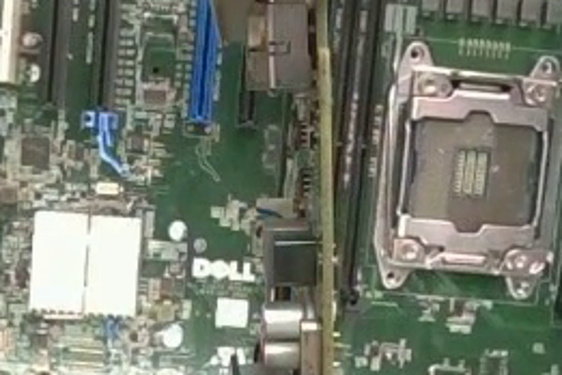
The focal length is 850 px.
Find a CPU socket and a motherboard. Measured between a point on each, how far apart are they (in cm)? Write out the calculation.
CPU socket: at (470, 139), depth ~ 35.4 cm
Motherboard: at (121, 169), depth ~ 35.1 cm
Offset in the image plane ~ 14.6 cm
Depth offset = 35.4 - 35.1 = 0.3 cm
Total distance = sqrt(offset in the image plane**2 + depth offset**2) = sqrt(14.6**2 + 0.3**2) = 14.6 cm
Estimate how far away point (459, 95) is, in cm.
35.1
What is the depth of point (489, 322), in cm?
36.5
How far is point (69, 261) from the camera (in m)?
0.352
